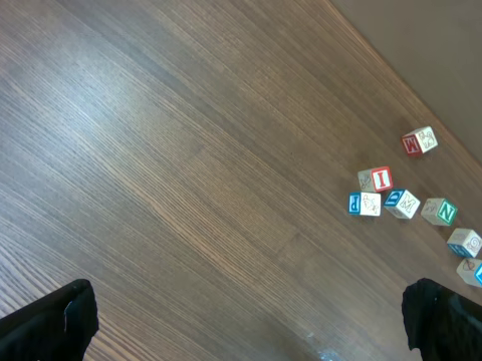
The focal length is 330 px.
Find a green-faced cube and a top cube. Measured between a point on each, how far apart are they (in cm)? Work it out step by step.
Green-faced cube: at (439, 212), depth ≈ 46.1 cm
Top cube: at (419, 140), depth ≈ 45.9 cm
Offset in the image plane ≈ 10.5 cm
Depth offset = 46.1 - 45.9 = 0.2 cm
Straight-line distance = sqrt(offset in the image plane^2 + depth offset^2) = sqrt(10.5^2 + 0.2^2) = 10.5 cm
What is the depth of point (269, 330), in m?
0.41
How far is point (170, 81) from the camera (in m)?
0.40
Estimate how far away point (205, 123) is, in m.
0.41
